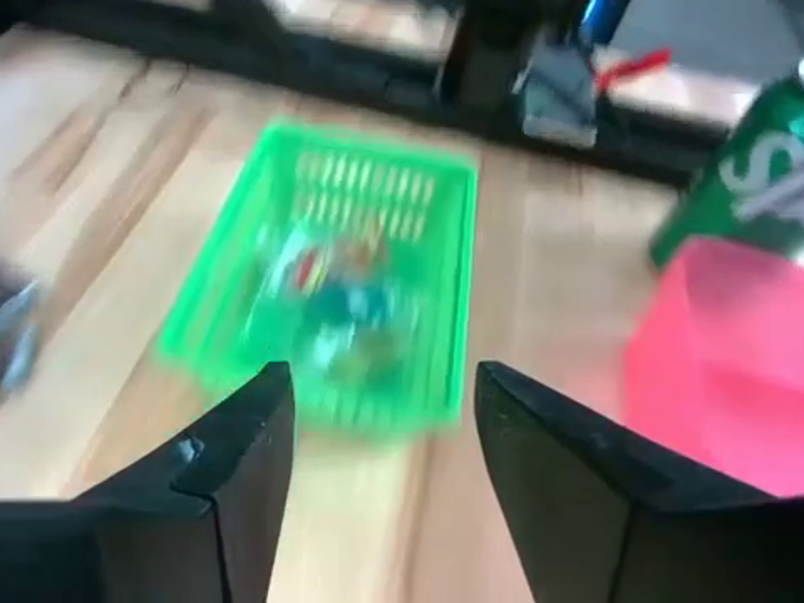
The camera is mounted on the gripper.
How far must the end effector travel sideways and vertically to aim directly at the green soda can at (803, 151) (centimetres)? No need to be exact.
19 cm to the right, 3 cm up
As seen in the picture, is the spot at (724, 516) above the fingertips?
no
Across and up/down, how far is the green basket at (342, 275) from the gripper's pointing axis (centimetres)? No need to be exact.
1 cm to the left, 3 cm down
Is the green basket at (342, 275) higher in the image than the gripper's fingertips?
yes
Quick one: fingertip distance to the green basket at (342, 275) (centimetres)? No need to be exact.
around 17 cm
